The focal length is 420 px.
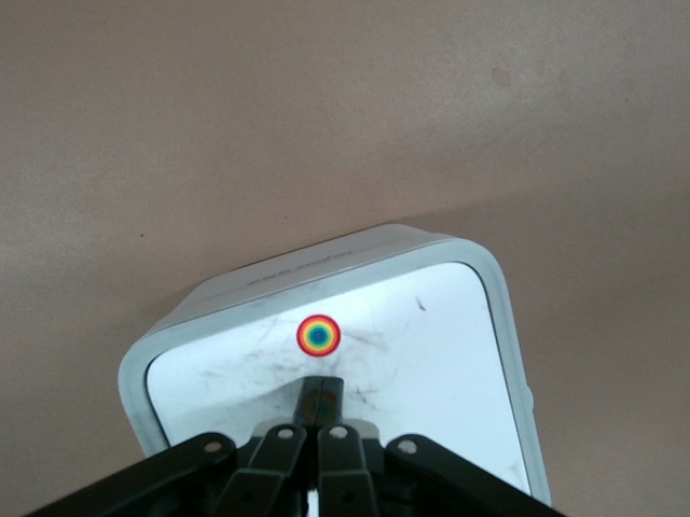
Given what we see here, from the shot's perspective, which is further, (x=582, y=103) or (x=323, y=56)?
(x=582, y=103)

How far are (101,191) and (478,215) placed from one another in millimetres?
230

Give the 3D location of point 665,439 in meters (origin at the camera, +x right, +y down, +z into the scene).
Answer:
(0.250, 0.139, 0.326)

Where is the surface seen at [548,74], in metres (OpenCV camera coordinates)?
(0.125, -0.118, 0.259)

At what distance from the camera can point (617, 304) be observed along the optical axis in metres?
0.297

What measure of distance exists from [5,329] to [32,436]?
2.87 inches

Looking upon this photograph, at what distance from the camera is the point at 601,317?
298 millimetres

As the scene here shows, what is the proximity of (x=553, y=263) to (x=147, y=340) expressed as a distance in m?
0.254

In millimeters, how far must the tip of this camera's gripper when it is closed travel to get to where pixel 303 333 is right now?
39

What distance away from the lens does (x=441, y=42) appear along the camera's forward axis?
247 mm

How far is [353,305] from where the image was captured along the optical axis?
15.2 centimetres

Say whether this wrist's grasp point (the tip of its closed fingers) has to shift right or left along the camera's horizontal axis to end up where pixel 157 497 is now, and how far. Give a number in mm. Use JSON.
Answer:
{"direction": "left", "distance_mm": 33}

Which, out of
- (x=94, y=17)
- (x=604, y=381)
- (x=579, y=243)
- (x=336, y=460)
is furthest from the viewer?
(x=604, y=381)

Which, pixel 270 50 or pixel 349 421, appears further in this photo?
pixel 270 50

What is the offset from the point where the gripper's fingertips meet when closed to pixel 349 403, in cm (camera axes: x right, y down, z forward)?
(1.1, -0.9, -0.5)

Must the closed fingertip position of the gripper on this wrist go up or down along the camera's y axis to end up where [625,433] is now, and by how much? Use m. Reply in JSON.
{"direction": "down", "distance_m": 0.070}

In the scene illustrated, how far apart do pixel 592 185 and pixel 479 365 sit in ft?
0.619

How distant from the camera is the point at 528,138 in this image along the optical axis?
26.5cm

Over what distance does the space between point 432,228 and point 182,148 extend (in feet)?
0.523

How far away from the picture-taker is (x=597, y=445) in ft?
1.047

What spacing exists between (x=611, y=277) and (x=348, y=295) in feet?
0.766

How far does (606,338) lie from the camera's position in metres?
0.301

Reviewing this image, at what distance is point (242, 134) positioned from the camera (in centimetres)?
24.4

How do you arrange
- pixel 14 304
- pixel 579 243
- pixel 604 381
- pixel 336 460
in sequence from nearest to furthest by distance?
pixel 336 460
pixel 14 304
pixel 579 243
pixel 604 381

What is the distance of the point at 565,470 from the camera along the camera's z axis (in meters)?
0.320

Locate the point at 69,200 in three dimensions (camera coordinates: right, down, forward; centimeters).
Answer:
(-16.1, -3.6, 23.9)
